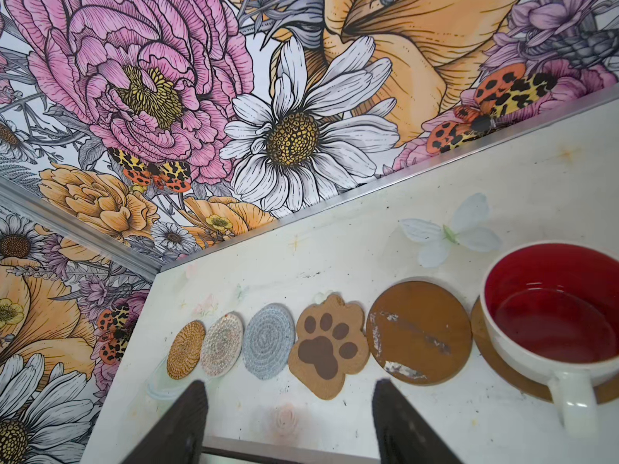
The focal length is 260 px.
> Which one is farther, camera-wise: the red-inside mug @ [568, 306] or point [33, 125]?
Between the red-inside mug @ [568, 306] and point [33, 125], the more distant from the lens is point [33, 125].
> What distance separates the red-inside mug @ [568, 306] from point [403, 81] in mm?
A string stretched from the red-inside mug @ [568, 306] to point [403, 81] would measure 295 mm.
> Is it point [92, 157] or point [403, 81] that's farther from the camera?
Between point [92, 157] and point [403, 81], the one lying at greater depth is point [92, 157].
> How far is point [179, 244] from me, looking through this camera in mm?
The distance between the lens and point [179, 244] is 710 mm.
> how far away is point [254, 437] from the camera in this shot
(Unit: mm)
The distance between the lens and point [254, 437] is 336 mm.
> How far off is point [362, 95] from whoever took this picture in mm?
Point [362, 95] lies at roughly 384 mm from the camera.
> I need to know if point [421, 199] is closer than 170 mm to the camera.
No.
